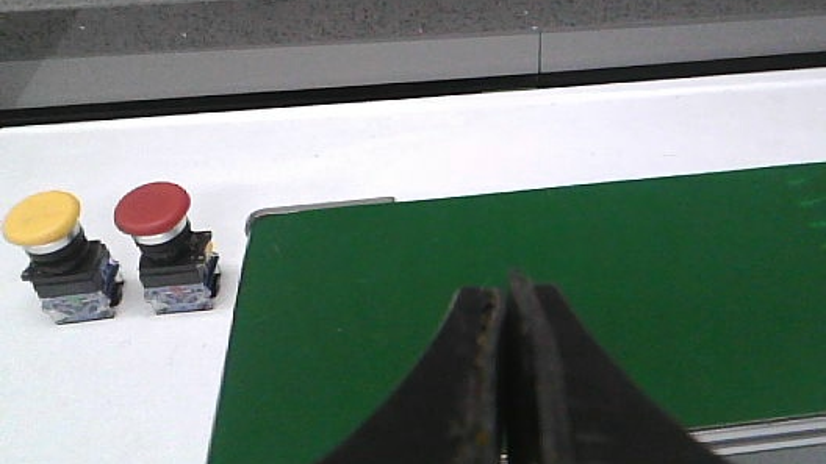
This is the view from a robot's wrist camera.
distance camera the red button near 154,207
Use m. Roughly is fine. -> 0.41 meters
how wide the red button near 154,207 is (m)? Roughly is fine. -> 0.04 meters
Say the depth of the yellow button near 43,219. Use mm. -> 408 millimeters
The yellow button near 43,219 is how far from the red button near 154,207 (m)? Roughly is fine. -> 0.06 meters
